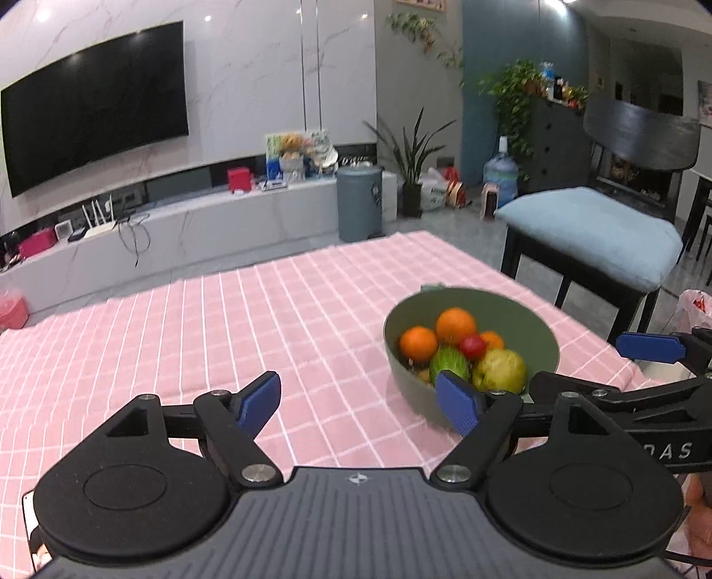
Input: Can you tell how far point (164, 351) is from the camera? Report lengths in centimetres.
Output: 42.0 centimetres
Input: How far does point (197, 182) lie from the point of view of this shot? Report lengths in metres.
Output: 1.660 metres
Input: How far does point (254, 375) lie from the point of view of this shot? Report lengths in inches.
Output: 15.4 inches
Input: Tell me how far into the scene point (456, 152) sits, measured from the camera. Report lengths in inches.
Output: 92.5 inches
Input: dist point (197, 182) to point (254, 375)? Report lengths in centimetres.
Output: 167.2 centimetres
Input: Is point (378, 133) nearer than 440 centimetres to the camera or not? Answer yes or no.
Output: yes
